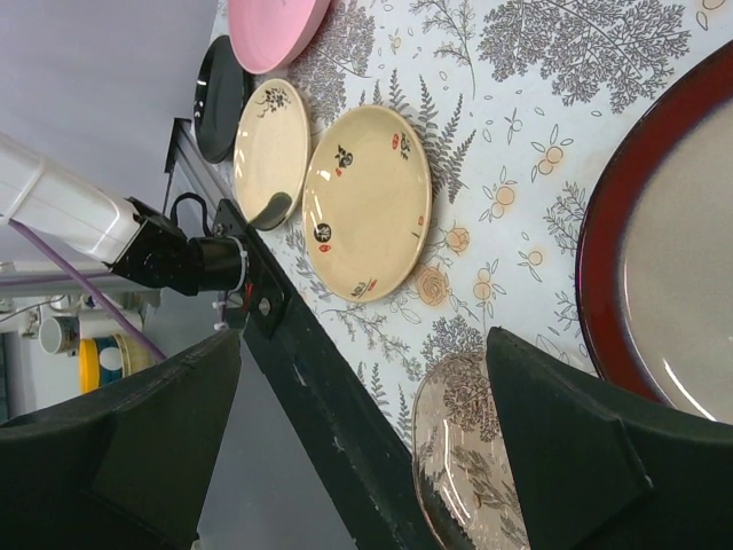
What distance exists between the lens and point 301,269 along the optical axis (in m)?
0.45

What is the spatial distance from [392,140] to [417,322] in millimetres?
137

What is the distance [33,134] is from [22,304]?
817 mm

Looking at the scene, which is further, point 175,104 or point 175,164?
point 175,164

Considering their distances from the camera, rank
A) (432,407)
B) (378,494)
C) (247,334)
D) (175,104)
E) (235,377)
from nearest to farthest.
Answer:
(235,377)
(432,407)
(378,494)
(247,334)
(175,104)

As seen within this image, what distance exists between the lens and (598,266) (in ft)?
0.70

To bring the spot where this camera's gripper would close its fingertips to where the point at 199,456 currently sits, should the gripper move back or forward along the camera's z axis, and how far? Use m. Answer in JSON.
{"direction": "back", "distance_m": 0.035}

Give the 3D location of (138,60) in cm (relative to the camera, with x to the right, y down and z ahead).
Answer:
(-31.4, -30.2, 61.1)

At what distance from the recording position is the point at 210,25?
62.6cm

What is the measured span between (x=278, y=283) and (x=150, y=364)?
0.48 m

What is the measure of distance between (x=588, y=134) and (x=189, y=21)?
590 millimetres

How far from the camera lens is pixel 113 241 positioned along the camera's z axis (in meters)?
0.42

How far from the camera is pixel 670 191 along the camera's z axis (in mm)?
198

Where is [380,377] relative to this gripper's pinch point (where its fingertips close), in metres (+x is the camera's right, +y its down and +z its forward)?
(0.013, 0.060, 0.215)

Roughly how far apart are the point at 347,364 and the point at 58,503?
339 millimetres

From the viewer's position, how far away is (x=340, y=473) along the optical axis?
0.41 metres

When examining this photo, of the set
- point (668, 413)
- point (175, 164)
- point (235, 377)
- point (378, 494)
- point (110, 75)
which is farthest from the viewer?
point (175, 164)

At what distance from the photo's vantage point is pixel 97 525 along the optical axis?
7.2cm

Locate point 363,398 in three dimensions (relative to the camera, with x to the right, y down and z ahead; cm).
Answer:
(-0.3, 10.0, 38.1)

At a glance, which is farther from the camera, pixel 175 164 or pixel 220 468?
pixel 175 164

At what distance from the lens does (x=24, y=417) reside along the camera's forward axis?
0.246 feet

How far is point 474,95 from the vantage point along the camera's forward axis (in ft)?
0.94

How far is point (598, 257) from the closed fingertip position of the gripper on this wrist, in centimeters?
13.3

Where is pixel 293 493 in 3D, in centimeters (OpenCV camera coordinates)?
(-7.8, 22.7, 47.6)

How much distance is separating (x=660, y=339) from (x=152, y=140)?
0.72 meters

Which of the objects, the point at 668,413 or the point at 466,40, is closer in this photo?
the point at 668,413

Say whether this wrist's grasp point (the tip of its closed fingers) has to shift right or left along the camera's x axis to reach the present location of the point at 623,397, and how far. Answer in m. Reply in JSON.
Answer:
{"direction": "right", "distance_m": 0.052}
